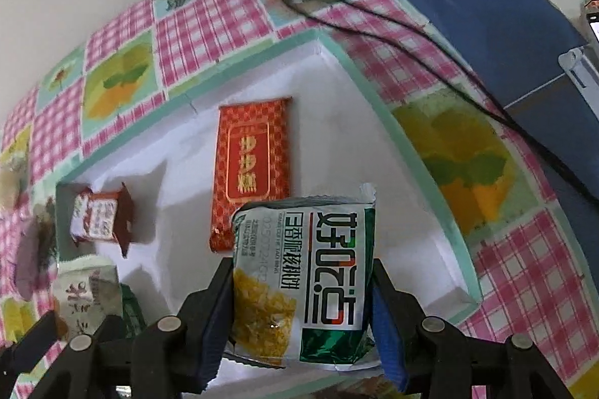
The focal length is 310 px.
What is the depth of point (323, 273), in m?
0.102
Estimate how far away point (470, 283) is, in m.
0.151
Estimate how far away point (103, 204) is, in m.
0.224
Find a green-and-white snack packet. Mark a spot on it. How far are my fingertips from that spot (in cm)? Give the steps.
Where the fingertips would meet: pixel (299, 267), depth ≈ 12.9 cm
Green-and-white snack packet: pixel (307, 282), depth ≈ 10.1 cm
Forward = object depth - fingertip depth = 10.1 - 12.9 = -2.8 cm
Right of the fingertips ≈ 0.2 cm
Down from the fingertips ≈ -0.3 cm
Straight-line distance = sqrt(forward^2 + right^2 + down^2) = sqrt((-2.8)^2 + 0.2^2 + (-0.3)^2) = 2.8 cm
